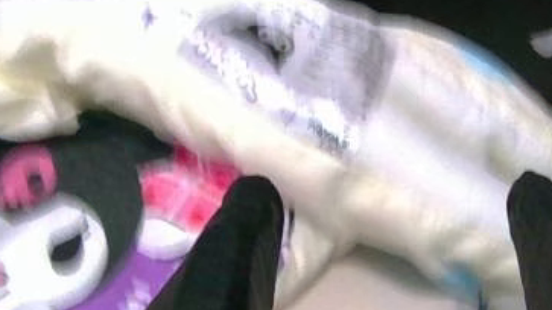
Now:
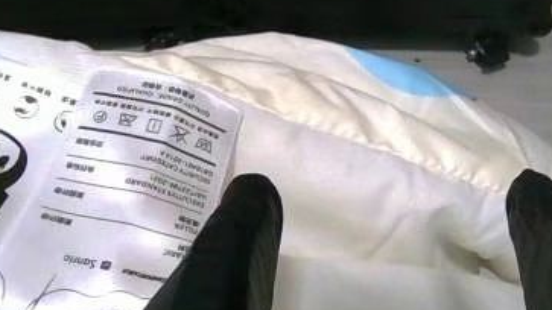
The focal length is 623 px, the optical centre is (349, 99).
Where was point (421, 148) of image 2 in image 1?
[488, 100]
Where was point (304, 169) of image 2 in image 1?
[425, 91]
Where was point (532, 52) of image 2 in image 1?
out of view
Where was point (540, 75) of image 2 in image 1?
out of view
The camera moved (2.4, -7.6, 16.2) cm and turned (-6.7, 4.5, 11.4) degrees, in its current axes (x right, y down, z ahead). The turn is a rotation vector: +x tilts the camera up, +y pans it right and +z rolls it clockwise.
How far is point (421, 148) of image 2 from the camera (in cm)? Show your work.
In image 1: (488, 100)
Lens distortion: small
With the camera's turn undone = (488, 100) rotated by (6.7, -4.5, -11.4) degrees = (429, 5)
Shift in y = 5 - 148 = -143 px
Pixels from centre = 5 - 99 = -94 px
Depth = (focal length * move down - pixels from centre * move ahead) / shift = (623 * (-7.6) - (-94) * 16.2) / (-143) = (-4734.8 - (-1522.8)) / (-143) = -3212 / (-143) = 22.5 cm
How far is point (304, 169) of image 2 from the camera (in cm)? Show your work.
In image 1: (425, 91)
Lens distortion: small
With the camera's turn undone = (425, 91) rotated by (6.7, -4.5, -11.4) degrees = (366, 8)
Shift in y = 8 - 169 = -161 px
Pixels from centre = 8 - 99 = -91 px
Depth = (focal length * move down - pixels from centre * move ahead) / shift = (623 * (-7.6) - (-91) * 16.2) / (-161) = (-4734.8 - (-1474.2)) / (-161) = -3260.6 / (-161) = 20.3 cm
